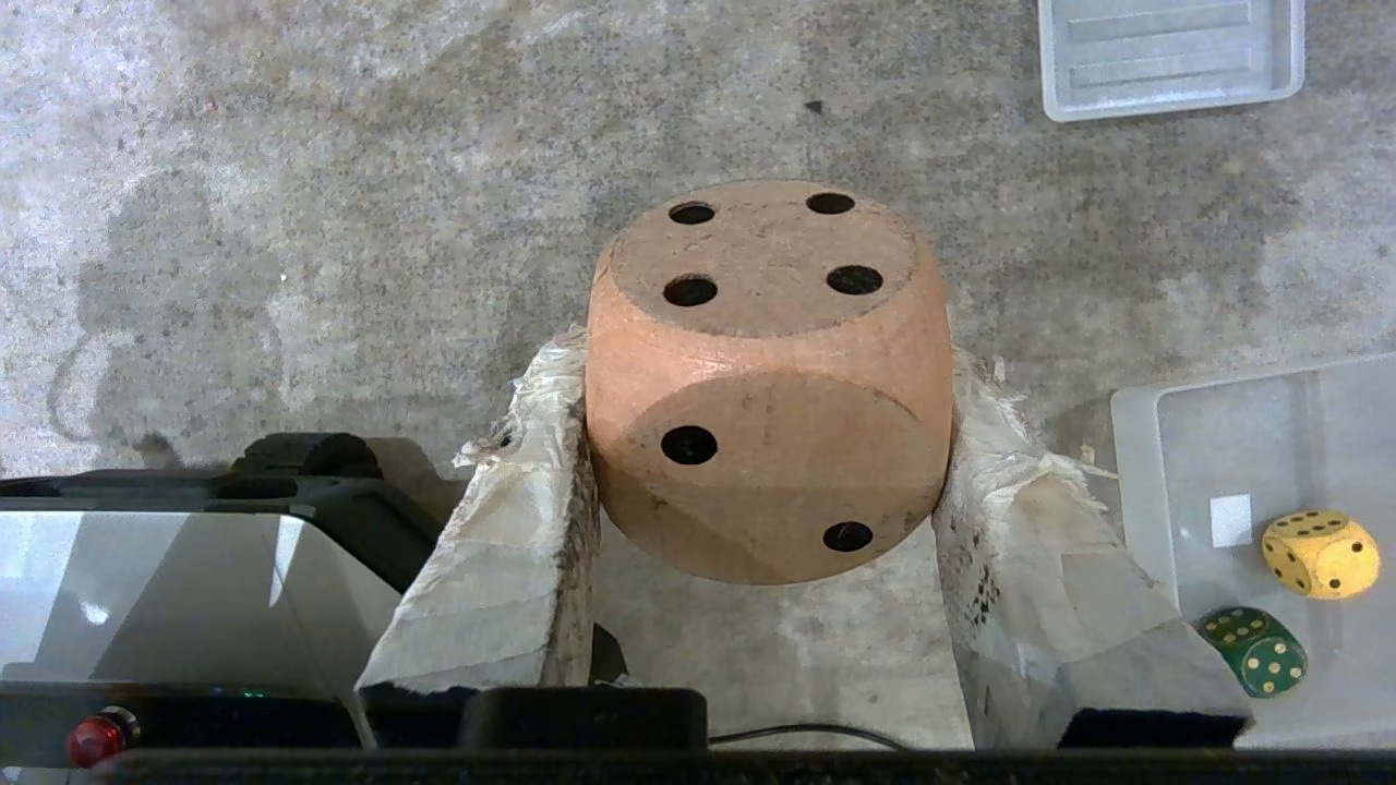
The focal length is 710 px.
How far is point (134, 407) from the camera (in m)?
0.617
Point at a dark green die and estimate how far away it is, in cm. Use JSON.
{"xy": [1255, 651], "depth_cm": 52.8}
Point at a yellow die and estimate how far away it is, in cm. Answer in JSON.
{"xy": [1319, 553], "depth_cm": 51.6}
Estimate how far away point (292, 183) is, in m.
0.583
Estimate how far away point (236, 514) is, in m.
0.350
